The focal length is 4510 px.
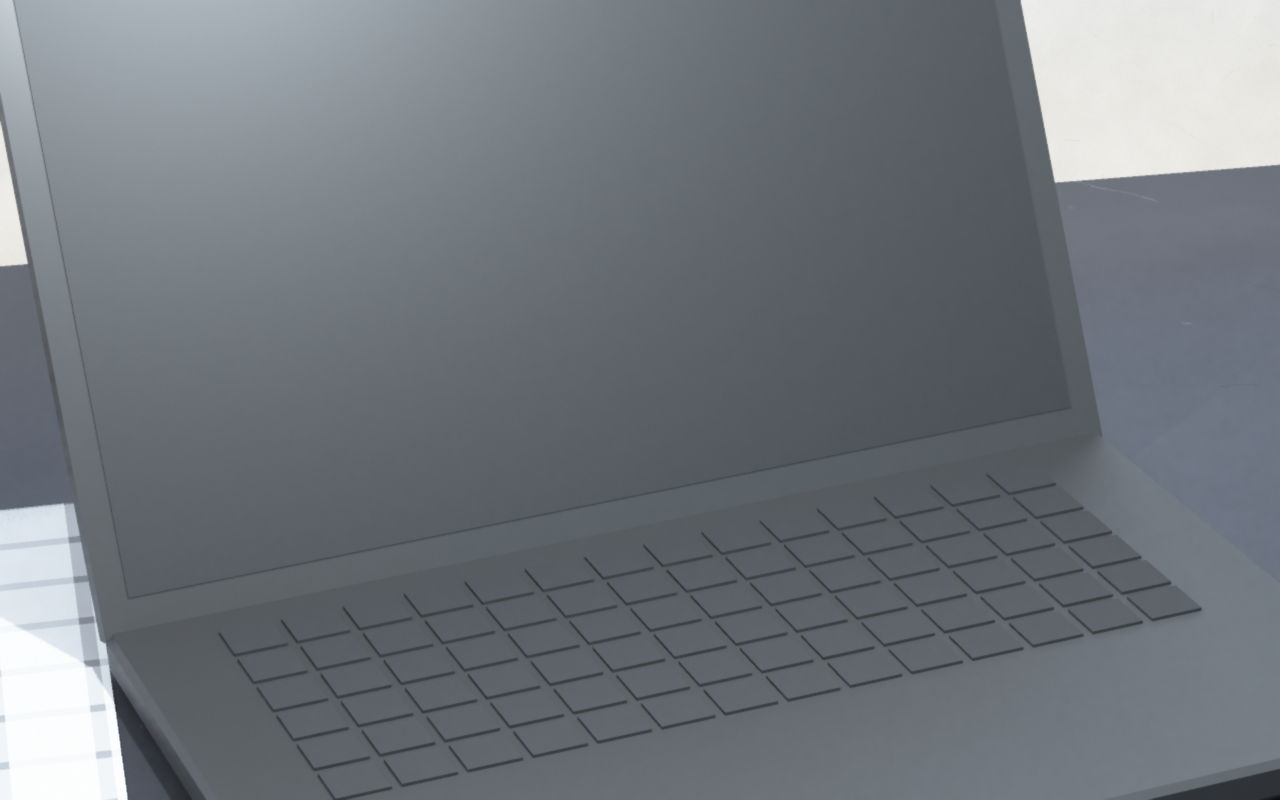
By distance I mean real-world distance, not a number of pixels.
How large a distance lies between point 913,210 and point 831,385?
0.201 ft

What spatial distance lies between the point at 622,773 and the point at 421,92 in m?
0.239

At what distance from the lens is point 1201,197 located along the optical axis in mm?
1634

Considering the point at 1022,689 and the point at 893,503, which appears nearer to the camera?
the point at 1022,689

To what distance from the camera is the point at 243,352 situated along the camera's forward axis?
133.3cm

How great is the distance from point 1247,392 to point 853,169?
0.168 m

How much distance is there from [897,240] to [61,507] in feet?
0.911

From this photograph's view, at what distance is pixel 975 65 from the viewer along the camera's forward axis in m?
1.411

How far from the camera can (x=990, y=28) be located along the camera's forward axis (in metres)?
1.413

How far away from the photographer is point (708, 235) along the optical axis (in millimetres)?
1380

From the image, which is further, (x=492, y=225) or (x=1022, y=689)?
(x=492, y=225)

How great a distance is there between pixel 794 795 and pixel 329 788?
0.415 ft

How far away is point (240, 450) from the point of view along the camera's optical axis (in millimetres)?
1331

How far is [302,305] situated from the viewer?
1.339m

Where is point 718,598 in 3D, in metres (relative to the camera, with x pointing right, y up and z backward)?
(0.023, -0.058, -1.320)

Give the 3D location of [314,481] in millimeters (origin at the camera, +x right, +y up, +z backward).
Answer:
(-97, -24, -1338)

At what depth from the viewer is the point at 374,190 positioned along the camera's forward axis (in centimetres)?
134.7

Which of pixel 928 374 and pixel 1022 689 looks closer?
pixel 1022 689

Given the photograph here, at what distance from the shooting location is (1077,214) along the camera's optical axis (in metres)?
1.623

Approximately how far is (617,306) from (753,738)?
0.180 meters

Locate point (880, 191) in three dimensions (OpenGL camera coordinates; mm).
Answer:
(75, 65, -1399)
